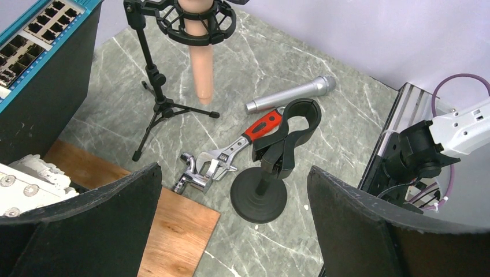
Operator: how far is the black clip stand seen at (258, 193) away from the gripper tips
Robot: 32.8 centimeters.
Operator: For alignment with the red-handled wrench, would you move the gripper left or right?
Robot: Left.
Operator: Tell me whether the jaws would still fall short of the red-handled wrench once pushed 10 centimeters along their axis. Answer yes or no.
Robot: Yes.
